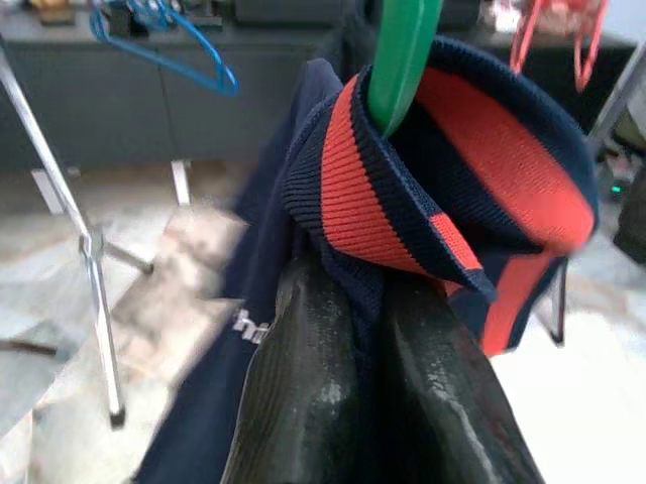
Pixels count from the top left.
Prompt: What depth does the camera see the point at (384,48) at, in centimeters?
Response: Around 5.6 cm.

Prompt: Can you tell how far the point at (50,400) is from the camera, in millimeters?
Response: The camera is 843 mm from the point at (50,400).

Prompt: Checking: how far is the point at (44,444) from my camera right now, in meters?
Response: It's 0.785 m away.

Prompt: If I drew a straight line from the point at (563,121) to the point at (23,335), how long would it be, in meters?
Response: Estimated: 1.185 m.

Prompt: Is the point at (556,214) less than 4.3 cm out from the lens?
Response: nope

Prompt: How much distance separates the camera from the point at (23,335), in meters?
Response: Approximately 0.948 m.

